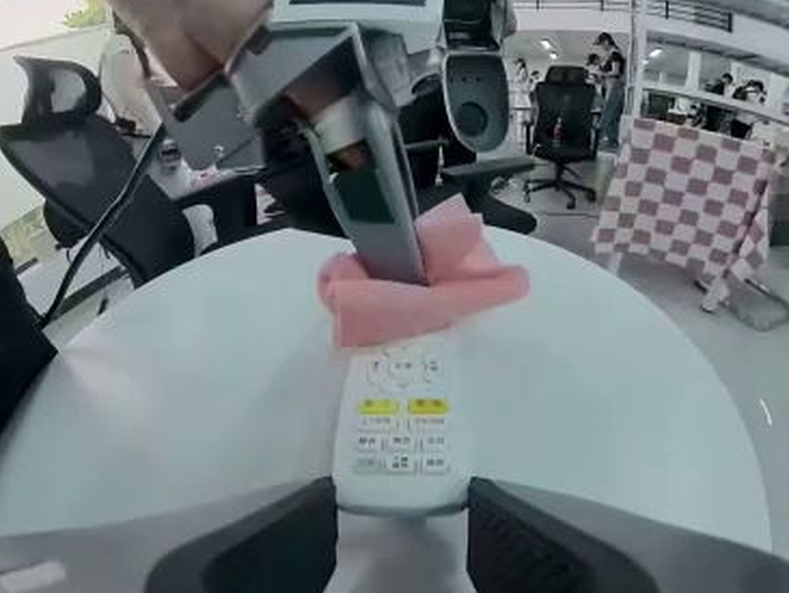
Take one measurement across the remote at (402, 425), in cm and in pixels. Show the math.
Real size ≈ 4.5 cm
Endpoints: (337, 432), (461, 420)
Apparent size = √((461 - 337)² + (432 - 420)²) = 125 px
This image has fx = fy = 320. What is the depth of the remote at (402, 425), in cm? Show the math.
Distance from the camera = focal length × real size / apparent size = 320 × 4.5 / 125 = 11.5 cm
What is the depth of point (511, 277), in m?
0.171
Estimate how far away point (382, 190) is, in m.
0.141
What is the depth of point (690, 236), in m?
1.039
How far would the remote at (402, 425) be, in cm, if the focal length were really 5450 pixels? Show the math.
Distance from the camera = focal length × real size / apparent size = 5450 × 4.5 / 125 = 196.2 cm
